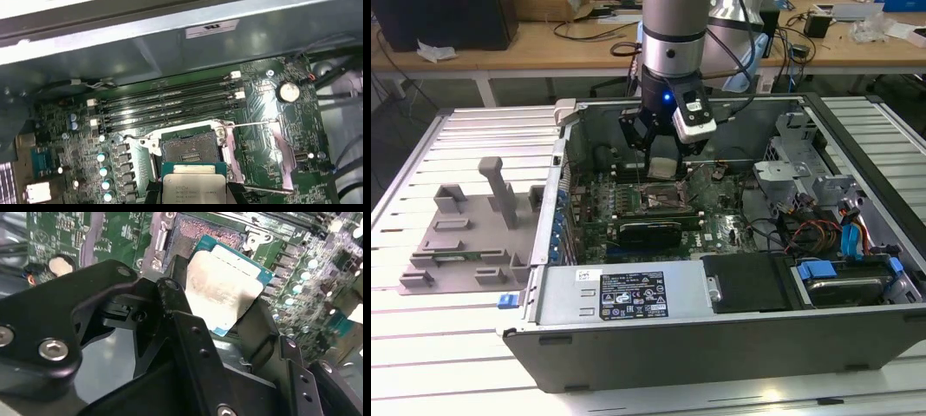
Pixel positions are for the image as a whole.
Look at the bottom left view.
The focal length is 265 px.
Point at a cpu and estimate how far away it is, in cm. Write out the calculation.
Location: (221, 287)
Edge pixels: (187, 268), (249, 306)
Span in pixels = sqrt((249 - 187)**2 + (306 - 268)**2) = 73 px
Physical span ~ 4.2 cm
Distance from the camera = focal length * physical span / span in pixels = 265 * 4.2 / 73 = 15.2 cm
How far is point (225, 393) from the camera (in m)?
0.068
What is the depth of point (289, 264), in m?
0.233
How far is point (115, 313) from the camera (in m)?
0.103
